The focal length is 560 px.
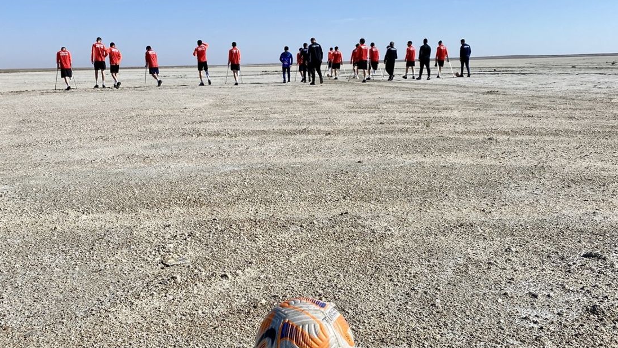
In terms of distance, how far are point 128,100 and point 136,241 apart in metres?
12.3

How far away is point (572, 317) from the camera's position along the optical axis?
342 cm

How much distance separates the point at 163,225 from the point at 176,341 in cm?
195

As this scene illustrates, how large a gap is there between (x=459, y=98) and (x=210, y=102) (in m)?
6.78

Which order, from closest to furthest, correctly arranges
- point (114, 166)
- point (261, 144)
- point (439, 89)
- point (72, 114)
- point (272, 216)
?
point (272, 216) < point (114, 166) < point (261, 144) < point (72, 114) < point (439, 89)

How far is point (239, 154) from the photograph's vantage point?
7941 mm

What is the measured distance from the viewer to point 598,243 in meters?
4.51

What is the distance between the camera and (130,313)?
349 centimetres

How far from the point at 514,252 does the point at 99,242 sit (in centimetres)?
331

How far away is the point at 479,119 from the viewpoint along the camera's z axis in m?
10.9

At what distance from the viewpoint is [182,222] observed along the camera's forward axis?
5.05 meters

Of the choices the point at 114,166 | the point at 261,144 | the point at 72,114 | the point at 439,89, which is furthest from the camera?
the point at 439,89

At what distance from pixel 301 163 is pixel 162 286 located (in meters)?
3.71

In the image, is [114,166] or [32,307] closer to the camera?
[32,307]

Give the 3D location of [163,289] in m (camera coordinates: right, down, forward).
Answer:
(-0.98, 0.78, 3.79)

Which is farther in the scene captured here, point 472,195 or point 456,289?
point 472,195

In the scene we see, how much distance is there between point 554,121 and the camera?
10.5 metres

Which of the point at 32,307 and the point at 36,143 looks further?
the point at 36,143

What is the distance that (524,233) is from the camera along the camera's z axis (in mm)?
4773

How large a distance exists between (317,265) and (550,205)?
2.64m

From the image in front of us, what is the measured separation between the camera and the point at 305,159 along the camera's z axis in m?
7.56

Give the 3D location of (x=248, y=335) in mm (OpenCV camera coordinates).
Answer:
(-347, 926, 3237)

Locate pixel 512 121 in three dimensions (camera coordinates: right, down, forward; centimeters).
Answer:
(380, -98, 1061)
